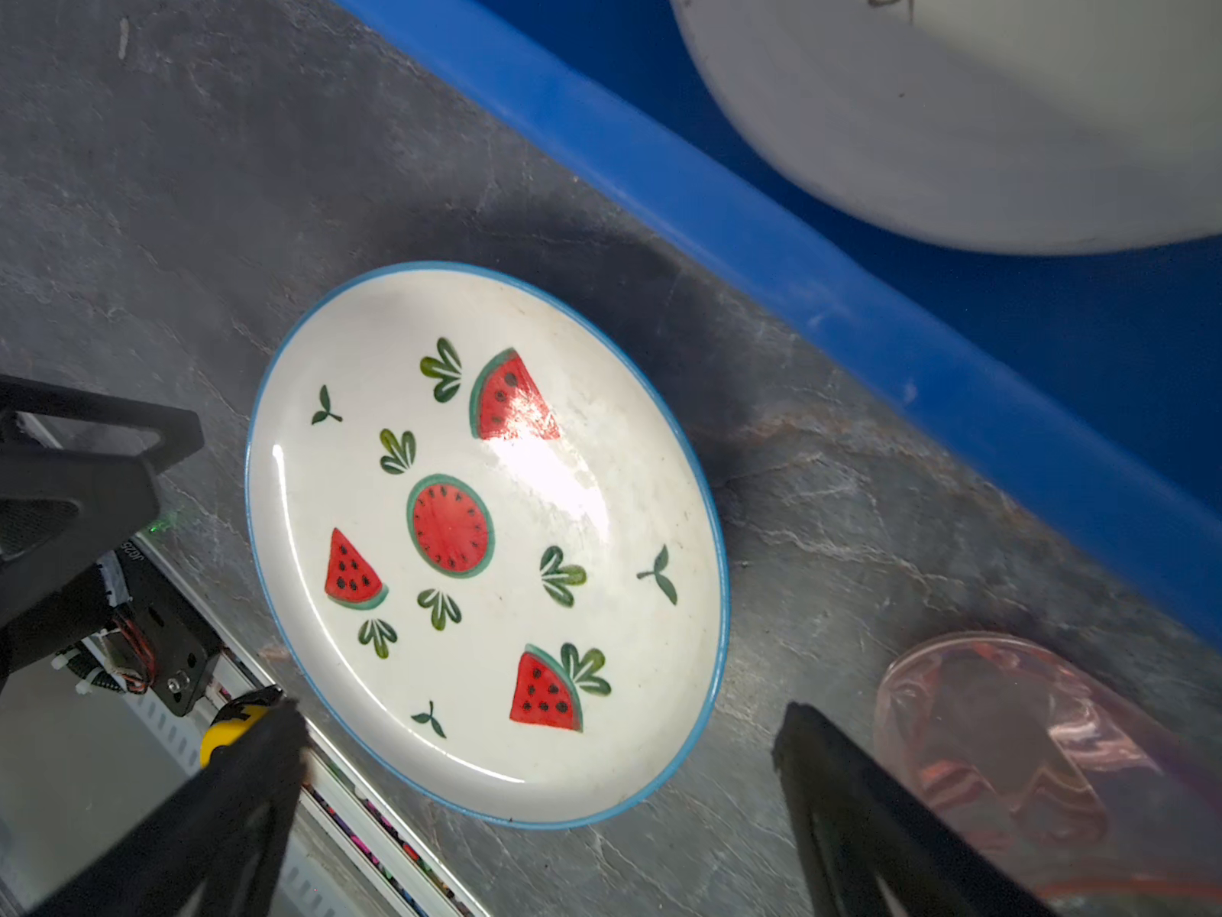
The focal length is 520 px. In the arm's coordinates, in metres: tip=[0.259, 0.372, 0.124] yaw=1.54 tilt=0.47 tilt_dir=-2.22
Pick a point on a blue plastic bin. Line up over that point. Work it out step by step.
Blue plastic bin: pixel (967, 351)
Where the gripper would land: (630, 551)
Gap right in the picture ≈ 0.059 m
Gap up in the picture ≈ 0.066 m
Picture right, in the arm's axes = (cos(yaw), sin(yaw)) = (cos(1.54), sin(1.54)) = (0.031, 1.000)
Picture up, in the arm's axes = (-sin(yaw), cos(yaw)) = (-1.000, 0.031)
Move = gap right · picture right + gap up · picture up = 0.059 · (0.031, 1.000) + 0.066 · (-1.000, 0.031) = (-0.064, 0.061) m
Goal = tip + move = (0.259, 0.372) + (-0.064, 0.061) = (0.195, 0.433) m
Length of the move = √((-0.064)² + 0.061²) = 0.088 m
Lined up to begin with (within 0.02 m)? 0.088 ≥ 0.02, so no
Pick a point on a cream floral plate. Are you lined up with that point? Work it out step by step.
Cream floral plate: pixel (488, 545)
Where the gripper would land: (630, 551)
Gap right in the picture ≈ -0.055 m
Gap up in the picture ≈ -0.008 m
Picture right, in the arm's axes = (cos(yaw), sin(yaw)) = (cos(1.54), sin(1.54)) = (0.031, 1.000)
Picture up, in the arm's axes = (-sin(yaw), cos(yaw)) = (-1.000, 0.031)
Move = gap right · picture right + gap up · picture up = -0.055 · (0.031, 1.000) + (-0.008) · (-1.000, 0.031) = (0.006, -0.055) m
Goal = tip + move = (0.259, 0.372) + (0.006, -0.055) = (0.265, 0.317) m
Length of the move = √(0.006² + (-0.055)²) = 0.055 m
Lined up (within 0.02 m)? 0.055 ≥ 0.02, so no
